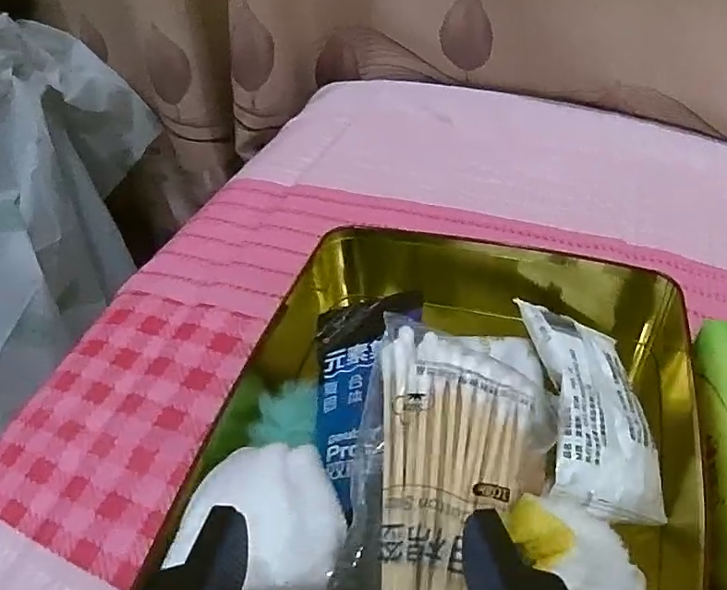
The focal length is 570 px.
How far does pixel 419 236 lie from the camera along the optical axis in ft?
0.889

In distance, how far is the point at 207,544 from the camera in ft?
0.310

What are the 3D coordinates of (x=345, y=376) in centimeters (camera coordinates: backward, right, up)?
(-22.3, -0.7, -3.2)

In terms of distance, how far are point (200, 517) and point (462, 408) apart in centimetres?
8.3

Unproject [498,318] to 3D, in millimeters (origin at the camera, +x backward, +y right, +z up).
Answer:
(-285, 69, -11)

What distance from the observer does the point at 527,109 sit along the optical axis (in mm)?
480

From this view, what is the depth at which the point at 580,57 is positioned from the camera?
0.451 meters

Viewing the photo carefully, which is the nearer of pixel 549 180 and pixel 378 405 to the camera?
pixel 378 405

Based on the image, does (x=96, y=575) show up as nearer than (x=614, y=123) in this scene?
Yes

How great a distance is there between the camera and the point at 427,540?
0.434 ft

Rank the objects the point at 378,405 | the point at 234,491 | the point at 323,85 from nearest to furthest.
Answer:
the point at 234,491, the point at 378,405, the point at 323,85

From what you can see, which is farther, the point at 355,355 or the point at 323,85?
the point at 323,85

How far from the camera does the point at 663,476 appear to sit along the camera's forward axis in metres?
0.206

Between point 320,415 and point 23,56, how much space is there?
671 mm

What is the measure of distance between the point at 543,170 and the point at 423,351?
0.276 meters

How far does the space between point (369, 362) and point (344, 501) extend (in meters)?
0.077

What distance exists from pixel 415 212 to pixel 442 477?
9.71 inches

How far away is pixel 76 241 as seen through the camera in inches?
27.19

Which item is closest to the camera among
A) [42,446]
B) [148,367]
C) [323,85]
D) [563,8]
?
[42,446]

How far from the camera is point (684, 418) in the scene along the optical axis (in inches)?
7.65

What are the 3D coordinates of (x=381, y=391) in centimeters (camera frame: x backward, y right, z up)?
(-17.2, 0.6, -3.0)

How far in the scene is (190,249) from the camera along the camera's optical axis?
1.182 feet

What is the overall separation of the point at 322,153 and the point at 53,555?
346 millimetres
